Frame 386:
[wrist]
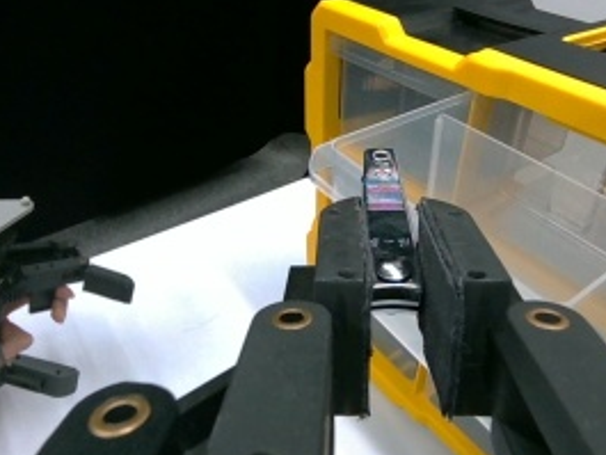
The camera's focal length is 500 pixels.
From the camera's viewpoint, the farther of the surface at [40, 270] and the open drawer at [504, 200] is the surface at [40, 270].
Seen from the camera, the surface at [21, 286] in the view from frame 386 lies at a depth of 395 mm.
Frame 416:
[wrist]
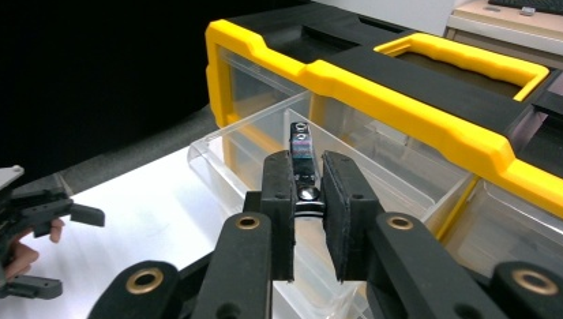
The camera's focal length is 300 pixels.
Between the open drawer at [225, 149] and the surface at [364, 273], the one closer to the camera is the surface at [364, 273].
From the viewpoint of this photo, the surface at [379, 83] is 193 mm away.
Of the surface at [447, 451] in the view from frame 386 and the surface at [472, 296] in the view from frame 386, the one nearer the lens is the surface at [472, 296] in the view from frame 386.
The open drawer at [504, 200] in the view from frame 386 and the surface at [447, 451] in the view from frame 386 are 259 mm apart.
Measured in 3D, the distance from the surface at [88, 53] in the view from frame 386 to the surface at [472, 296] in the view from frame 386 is 1361 mm.
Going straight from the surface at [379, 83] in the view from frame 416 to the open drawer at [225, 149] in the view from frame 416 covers 110 mm.
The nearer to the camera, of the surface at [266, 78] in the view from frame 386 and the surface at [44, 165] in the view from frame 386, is the surface at [44, 165] in the view from frame 386.
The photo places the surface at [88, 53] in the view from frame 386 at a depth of 1243 mm.
